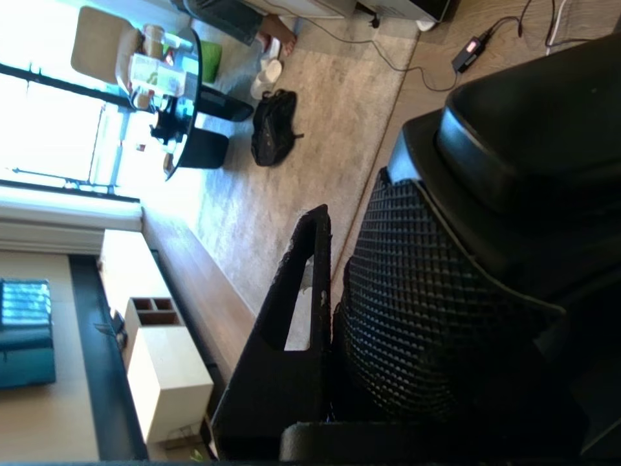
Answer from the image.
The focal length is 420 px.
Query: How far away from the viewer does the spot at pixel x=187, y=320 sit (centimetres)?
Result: 307.4 cm.
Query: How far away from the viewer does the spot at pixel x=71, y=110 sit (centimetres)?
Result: 406.4 cm.
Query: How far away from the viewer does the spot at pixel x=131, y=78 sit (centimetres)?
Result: 232.8 cm.
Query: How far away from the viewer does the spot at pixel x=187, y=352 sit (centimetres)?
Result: 260.1 cm.
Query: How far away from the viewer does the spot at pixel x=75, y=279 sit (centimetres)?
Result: 363.0 cm.
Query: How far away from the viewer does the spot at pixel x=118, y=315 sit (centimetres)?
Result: 310.5 cm.
